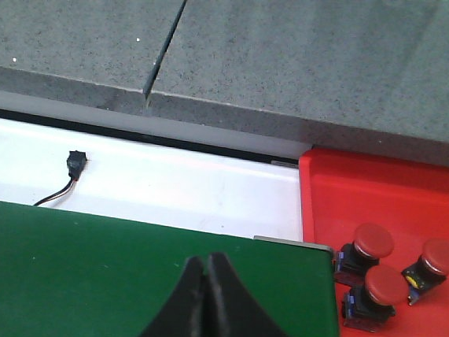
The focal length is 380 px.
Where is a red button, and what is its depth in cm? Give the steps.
Pixel: (386, 285)
Edges: (367, 291), (404, 278)
Size in the image = sqrt((404 - 367)^2 + (291 - 278)^2) = 39 px
Physical size ≈ 3.4 cm
Distance from the camera = focal length * physical size / size in the image = 380 * 3.4 / 39 = 33.1 cm
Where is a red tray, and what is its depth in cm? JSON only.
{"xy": [349, 189], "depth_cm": 50.3}
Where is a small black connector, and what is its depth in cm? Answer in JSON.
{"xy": [76, 161], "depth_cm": 47.9}
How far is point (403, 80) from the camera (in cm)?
51.1
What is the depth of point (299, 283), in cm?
33.8
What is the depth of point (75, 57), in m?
0.484
